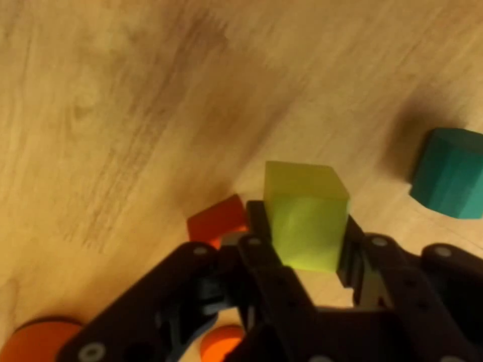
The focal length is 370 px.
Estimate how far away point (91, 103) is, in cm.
16.5
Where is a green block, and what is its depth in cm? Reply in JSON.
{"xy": [462, 173], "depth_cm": 18.6}
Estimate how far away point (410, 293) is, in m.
0.093
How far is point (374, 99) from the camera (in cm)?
19.1
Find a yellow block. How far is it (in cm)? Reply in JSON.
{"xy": [306, 221], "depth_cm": 13.9}
